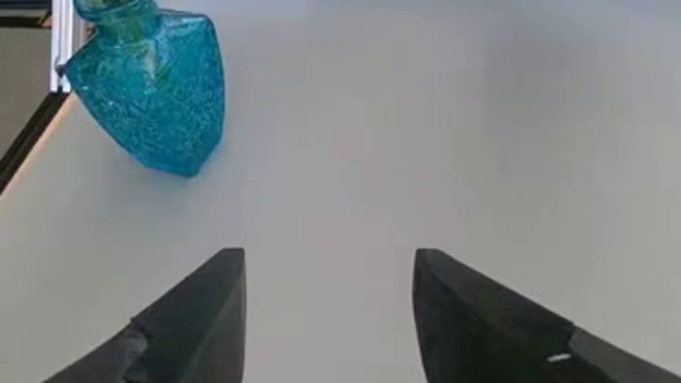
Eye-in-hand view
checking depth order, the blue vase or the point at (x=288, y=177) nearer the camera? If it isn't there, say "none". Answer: The blue vase
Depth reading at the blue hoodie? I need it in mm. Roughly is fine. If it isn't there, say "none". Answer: none
